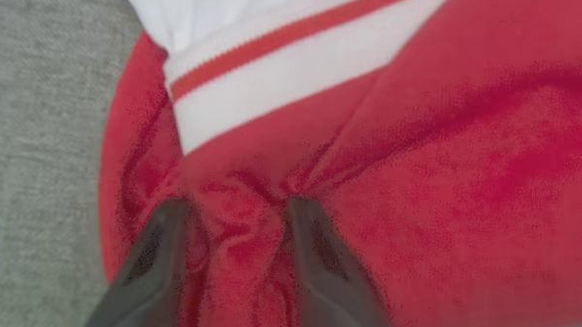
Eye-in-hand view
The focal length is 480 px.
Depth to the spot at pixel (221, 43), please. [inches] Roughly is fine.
4
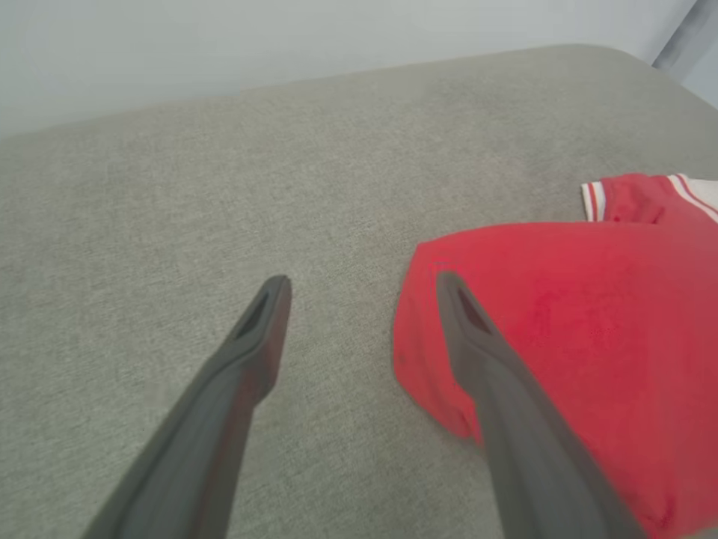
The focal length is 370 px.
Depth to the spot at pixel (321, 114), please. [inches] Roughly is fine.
12
